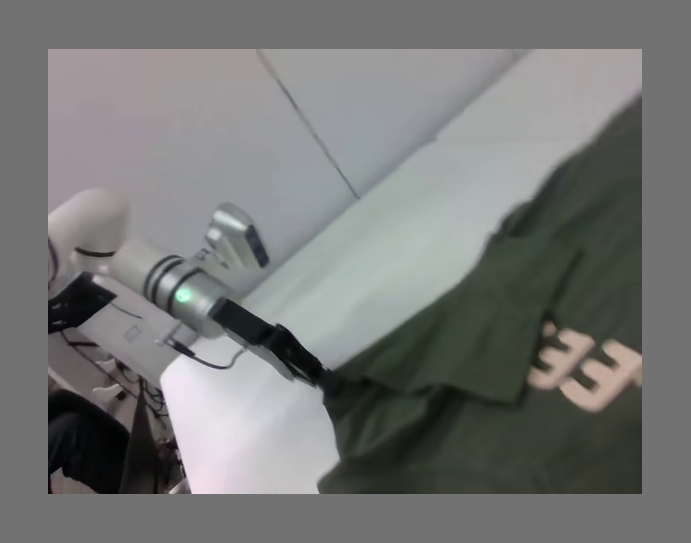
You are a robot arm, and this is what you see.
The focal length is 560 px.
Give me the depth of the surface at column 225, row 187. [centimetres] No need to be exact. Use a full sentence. The surface at column 225, row 187 appears at a camera distance of 91 centimetres.
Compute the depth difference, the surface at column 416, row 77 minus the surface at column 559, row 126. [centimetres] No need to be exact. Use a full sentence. Compared with the surface at column 559, row 126, the surface at column 416, row 77 is farther from the lens by 26 centimetres.
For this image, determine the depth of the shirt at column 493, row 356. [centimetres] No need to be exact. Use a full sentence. The shirt at column 493, row 356 appears at a camera distance of 44 centimetres.
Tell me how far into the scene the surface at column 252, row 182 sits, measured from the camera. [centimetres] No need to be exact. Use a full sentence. The distance between the lens and the surface at column 252, row 182 is 92 centimetres.
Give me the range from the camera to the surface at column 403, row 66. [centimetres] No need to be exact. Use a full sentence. In camera coordinates, the surface at column 403, row 66 has a depth of 97 centimetres.
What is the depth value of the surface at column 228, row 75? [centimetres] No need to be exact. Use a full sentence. The surface at column 228, row 75 appears at a camera distance of 87 centimetres.
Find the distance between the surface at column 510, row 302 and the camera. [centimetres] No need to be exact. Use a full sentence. Relative to the camera, the surface at column 510, row 302 sits at a depth of 48 centimetres.
